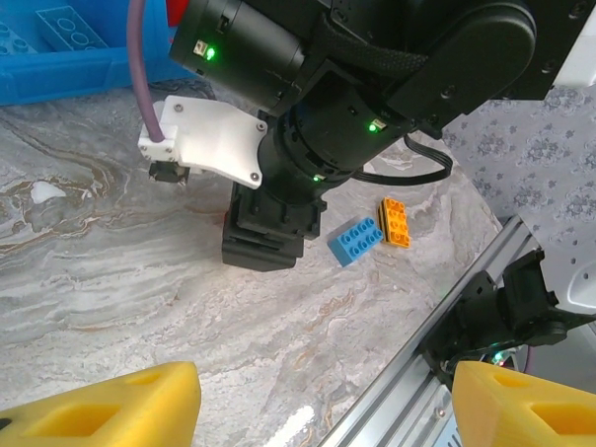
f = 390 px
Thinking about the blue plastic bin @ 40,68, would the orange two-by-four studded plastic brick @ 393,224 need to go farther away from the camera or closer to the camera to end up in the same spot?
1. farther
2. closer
2
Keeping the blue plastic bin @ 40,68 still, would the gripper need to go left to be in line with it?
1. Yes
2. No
1
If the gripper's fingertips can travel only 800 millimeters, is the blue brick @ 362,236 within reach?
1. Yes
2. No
1
